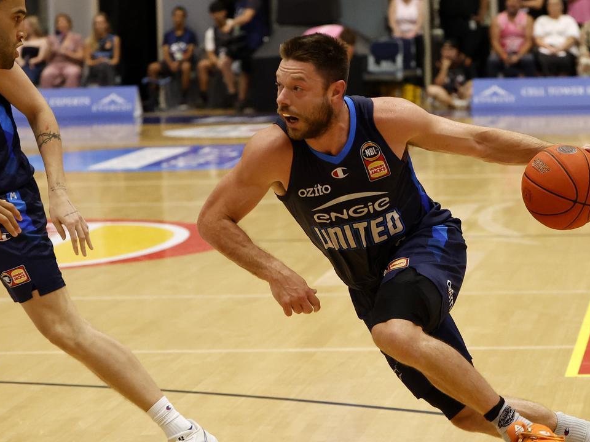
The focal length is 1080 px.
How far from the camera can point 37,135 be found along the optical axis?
13.6 feet

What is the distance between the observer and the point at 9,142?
13.8 ft

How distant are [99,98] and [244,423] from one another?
52.8 ft

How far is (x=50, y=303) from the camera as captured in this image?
4.02 m

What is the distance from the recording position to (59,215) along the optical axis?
12.7 ft

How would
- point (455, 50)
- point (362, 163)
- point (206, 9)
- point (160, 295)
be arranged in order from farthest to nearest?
point (206, 9), point (455, 50), point (160, 295), point (362, 163)

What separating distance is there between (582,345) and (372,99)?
80.3 inches

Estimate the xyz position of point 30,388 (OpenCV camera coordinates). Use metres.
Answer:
(-1.25, 0.80, 5.13)

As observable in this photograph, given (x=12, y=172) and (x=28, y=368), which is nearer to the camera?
(x=12, y=172)

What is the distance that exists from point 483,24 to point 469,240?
11.7m

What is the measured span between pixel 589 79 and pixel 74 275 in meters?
12.1

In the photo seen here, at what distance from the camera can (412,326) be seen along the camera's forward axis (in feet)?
11.5

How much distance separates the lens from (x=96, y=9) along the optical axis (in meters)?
21.8

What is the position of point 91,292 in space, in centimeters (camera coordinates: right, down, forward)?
(-132, 46, 703)

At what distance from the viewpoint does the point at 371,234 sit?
12.6ft

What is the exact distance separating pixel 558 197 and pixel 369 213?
69 centimetres

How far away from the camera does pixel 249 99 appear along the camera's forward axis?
20.2 m

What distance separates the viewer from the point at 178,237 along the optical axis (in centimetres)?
871

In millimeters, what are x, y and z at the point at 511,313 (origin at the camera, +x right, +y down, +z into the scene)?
(1211, 519, 6027)

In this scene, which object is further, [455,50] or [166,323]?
[455,50]

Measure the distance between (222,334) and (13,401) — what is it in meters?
1.34

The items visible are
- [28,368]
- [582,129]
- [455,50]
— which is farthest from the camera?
[455,50]

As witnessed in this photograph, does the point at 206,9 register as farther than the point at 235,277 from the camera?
Yes
